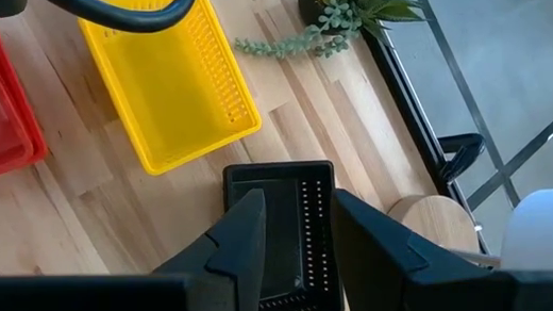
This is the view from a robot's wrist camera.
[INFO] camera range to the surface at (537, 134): 77.5 in.
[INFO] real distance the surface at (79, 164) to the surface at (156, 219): 3.6 in.
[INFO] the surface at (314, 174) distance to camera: 14.4 in.
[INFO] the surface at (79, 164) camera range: 12.7 in.
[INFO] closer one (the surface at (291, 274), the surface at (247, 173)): The surface at (247, 173).
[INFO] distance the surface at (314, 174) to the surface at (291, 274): 4.8 in.
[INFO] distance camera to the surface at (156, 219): 13.6 in.
